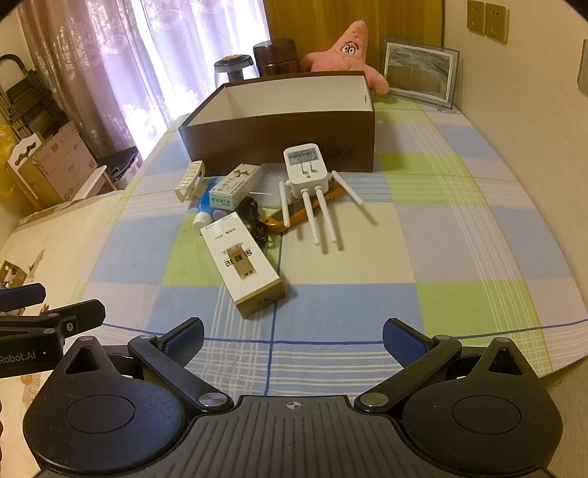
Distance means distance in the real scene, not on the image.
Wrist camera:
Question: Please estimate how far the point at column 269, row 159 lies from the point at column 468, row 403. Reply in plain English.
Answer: As the crow flies, the point at column 269, row 159 to the point at column 468, row 403 is 47.1 centimetres.

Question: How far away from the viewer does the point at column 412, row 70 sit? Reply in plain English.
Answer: The picture puts the point at column 412, row 70 at a depth of 56.8 centimetres.

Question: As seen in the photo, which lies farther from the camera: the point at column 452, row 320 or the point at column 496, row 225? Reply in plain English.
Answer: Comparing how far the point at column 452, row 320 and the point at column 496, row 225 are from the camera, the farther is the point at column 496, row 225.

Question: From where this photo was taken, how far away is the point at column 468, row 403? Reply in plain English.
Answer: The range from the camera to the point at column 468, row 403 is 4.9 centimetres.

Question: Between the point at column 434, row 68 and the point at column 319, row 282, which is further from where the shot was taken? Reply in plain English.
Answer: Depth comparison of the point at column 319, row 282 and the point at column 434, row 68: the farther is the point at column 434, row 68.

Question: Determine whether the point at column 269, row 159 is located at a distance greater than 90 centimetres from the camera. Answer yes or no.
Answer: No.

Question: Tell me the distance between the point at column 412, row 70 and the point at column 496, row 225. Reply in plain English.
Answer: The distance separating the point at column 412, row 70 and the point at column 496, row 225 is roughly 50.4 centimetres.

